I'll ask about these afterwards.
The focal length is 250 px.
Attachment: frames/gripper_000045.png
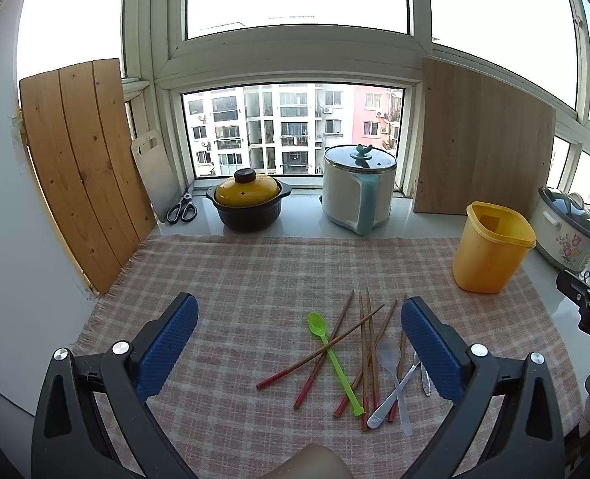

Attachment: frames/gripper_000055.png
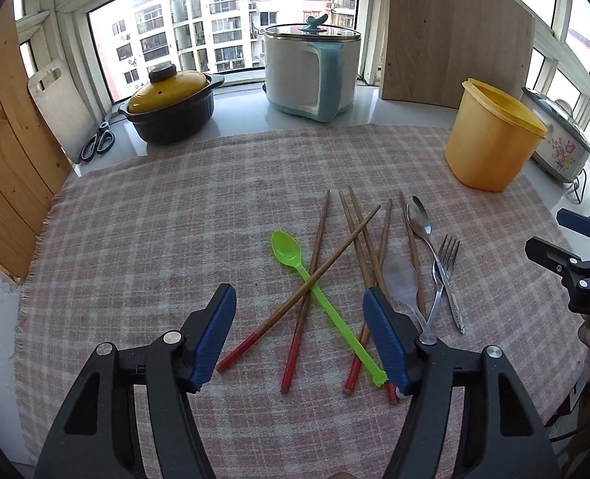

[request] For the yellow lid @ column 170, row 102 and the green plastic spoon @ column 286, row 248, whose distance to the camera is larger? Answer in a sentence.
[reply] That's the yellow lid.
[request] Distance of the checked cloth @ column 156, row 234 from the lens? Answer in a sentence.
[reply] I'd say 25.4 centimetres.
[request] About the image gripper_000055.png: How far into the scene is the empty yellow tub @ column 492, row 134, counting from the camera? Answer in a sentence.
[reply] I'd say 21.7 centimetres.
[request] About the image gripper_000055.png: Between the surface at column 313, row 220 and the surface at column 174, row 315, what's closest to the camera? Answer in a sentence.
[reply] The surface at column 174, row 315 is the nearer one.
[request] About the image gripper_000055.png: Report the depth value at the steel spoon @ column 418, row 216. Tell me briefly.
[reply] Somewhere near 26.4 centimetres.
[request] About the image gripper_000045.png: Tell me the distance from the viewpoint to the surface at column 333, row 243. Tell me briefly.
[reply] 51.2 centimetres from the camera.
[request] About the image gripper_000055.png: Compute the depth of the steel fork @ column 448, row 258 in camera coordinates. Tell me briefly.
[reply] About 23.8 centimetres from the camera.
